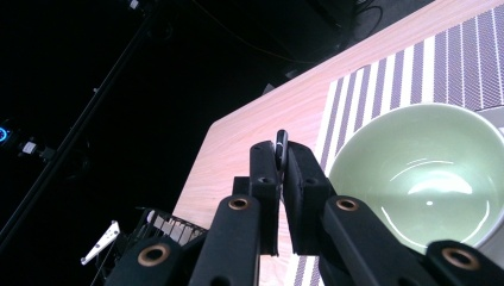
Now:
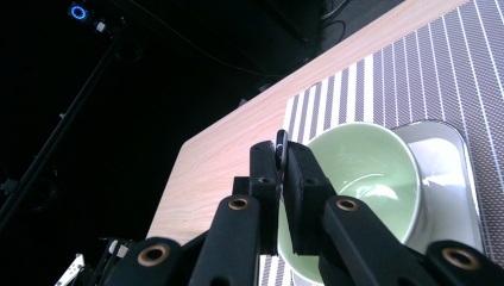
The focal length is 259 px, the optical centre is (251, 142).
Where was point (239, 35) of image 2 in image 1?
[270, 17]
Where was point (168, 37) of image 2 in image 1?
[198, 17]
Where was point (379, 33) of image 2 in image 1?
[444, 13]
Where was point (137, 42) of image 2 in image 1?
[168, 21]
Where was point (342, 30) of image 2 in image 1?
[379, 16]
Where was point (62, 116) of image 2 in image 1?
[95, 90]
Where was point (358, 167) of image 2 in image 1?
[419, 152]
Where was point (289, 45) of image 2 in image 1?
[321, 30]
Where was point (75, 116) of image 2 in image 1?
[107, 91]
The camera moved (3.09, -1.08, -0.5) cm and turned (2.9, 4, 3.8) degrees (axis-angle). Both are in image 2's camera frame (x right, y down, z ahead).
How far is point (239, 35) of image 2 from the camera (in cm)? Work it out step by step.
Same point in image 1: (270, 17)
Lens distortion: small
Without the rotation = (270, 17) rotated by (-2.9, -4, -3.8) degrees = (244, 33)
Shift in x = 244 - 239 = 5 px, too small to triangulate
Estimated depth ~ 157.2 cm
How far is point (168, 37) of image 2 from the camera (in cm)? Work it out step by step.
Same point in image 1: (198, 17)
Lens distortion: small
Without the rotation = (198, 17) rotated by (-2.9, -4, -3.8) degrees = (173, 35)
Shift in x = 173 - 168 = 5 px, too small to triangulate
Estimated depth ~ 143.7 cm
